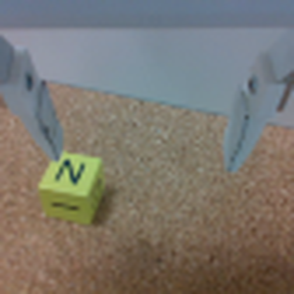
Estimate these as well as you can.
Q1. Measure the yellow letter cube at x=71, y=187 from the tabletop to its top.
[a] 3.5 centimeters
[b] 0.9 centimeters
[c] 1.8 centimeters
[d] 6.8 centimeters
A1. [a]

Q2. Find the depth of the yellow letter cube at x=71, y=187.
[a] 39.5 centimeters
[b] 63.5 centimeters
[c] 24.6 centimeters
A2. [c]

